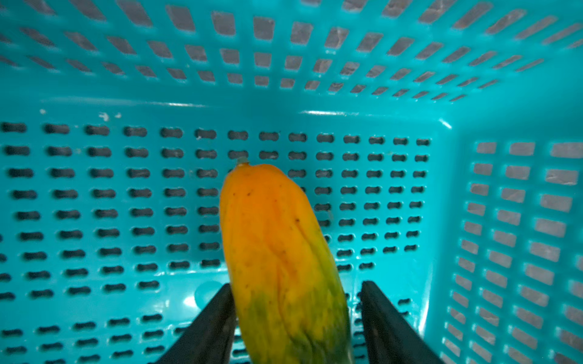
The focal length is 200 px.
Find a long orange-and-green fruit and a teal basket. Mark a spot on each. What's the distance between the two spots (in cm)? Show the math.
Long orange-and-green fruit: at (284, 229), depth ~ 7.3 cm
Teal basket: at (414, 108), depth ~ 10.9 cm
Gap in the image plane ~ 8.5 cm
Depth gap = 10.9 - 7.3 = 3.6 cm
Straight-line distance = sqrt(gap in the image plane**2 + depth gap**2) = sqrt(8.5**2 + 3.6**2) = 9.2 cm
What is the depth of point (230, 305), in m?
0.08
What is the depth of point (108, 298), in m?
0.10
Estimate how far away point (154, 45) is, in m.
0.06
